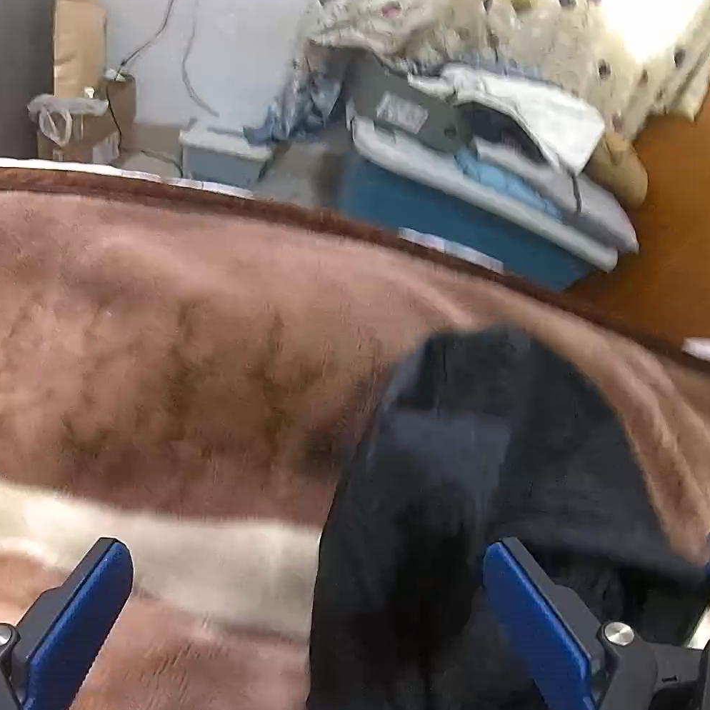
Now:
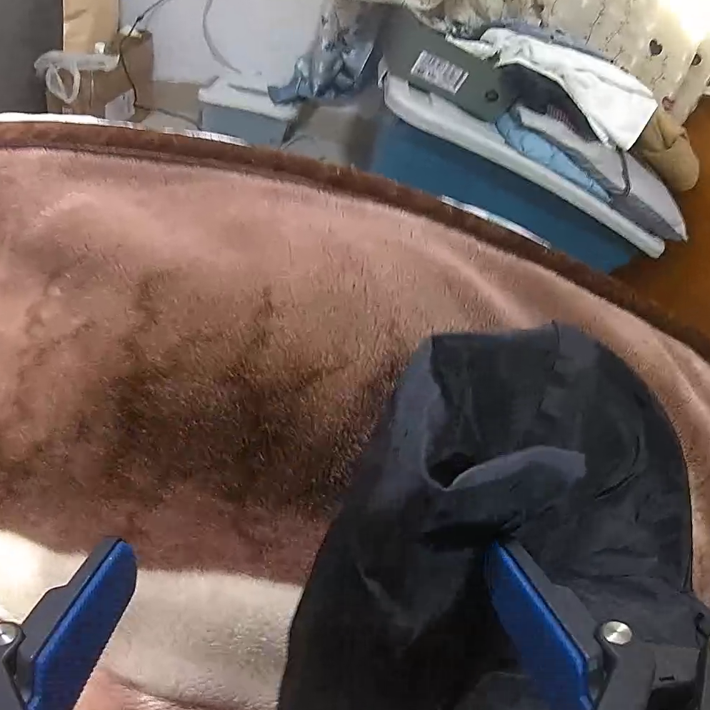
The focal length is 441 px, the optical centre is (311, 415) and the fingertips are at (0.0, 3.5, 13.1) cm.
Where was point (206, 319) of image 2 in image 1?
[232, 335]
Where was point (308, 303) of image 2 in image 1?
[308, 321]
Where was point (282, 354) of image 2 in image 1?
[292, 359]
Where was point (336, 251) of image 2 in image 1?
[324, 281]
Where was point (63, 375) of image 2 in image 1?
[121, 377]
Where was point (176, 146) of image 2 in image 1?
[190, 197]
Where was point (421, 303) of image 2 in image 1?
[394, 318]
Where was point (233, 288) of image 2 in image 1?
[251, 312]
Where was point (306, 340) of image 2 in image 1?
[308, 348]
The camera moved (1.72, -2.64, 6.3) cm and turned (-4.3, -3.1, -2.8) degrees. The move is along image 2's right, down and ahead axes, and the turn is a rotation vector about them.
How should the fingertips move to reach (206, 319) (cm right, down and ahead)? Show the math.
In image 1: (232, 335)
Lens distortion: small
With the camera's turn undone = (232, 335) rotated by (4.3, 3.1, 2.8) degrees = (260, 298)
Disparity in x = 260 − 206 = 54 px
Pixels from centre = 260 − 311 = -51 px
Depth = (focal length × move right − pixels from centre × move ahead) ÷ disparity = (441 × 1.72 − (-51) × 6.3) ÷ 54 = (758.52 − (-321.3)) ÷ 54 = 1079.82 ÷ 54 = 20.0 cm
Right of the camera ≈ -5.0 cm
Down from the camera ≈ -4.5 cm
From the fingertips = (right, down, depth) − fingertips = (-5.0, -4.5, 20.0) − (0.0, 3.5, 13.1) = (-5.0, -8.0, 6.9) cm
Would the fingertips close on that exact spot? no
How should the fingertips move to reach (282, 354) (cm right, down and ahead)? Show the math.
In image 1: (292, 359)
Lens distortion: small
With the camera's turn undone = (292, 359) rotated by (4.3, 3.1, 2.8) degrees = (319, 325)
Disparity in x = 319 − 282 = 37 px
Pixels from centre = 319 − 311 = 8 px
Depth = (focal length × move right − pixels from centre × move ahead) ÷ disparity = (441 × 1.72 − 8 × 6.3) ÷ 37 = (758.52 − 50.4) ÷ 37 = 708.12 ÷ 37 = 19.1 cm
Right of the camera = (x − centre x) × depth ÷ focal length = (282 − 311) × 19.1 ÷ 441 = -1.3 cm
Down from the camera = (y − centre y) × depth ÷ focal length = (354 − 415) × 19.1 ÷ 441 = -2.6 cm
From the fingertips = (right, down, depth) − fingertips = (-1.3, -2.6, 19.1) − (0.0, 3.5, 13.1) = (-1.3, -6.1, 6.0) cm
Would the fingertips close on that exact spot? no
